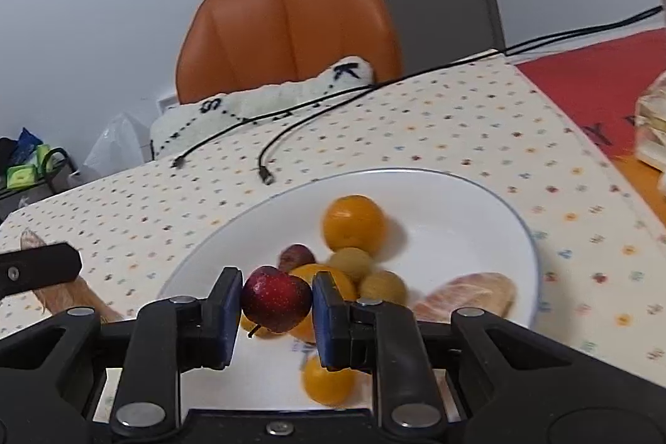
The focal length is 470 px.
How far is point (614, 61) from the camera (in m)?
0.396
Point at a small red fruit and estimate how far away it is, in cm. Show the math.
Pixel: (274, 298)
Edge pixels: (244, 284), (306, 315)
Apparent size = √((306 - 244)² + (315 - 284)²) = 69 px
True size ≈ 1.9 cm
Depth = focal length · true size / apparent size = 470 · 1.9 / 69 = 12.9 cm
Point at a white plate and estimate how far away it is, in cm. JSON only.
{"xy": [449, 227], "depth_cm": 26.0}
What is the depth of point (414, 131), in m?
0.421
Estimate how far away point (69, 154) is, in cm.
196.7
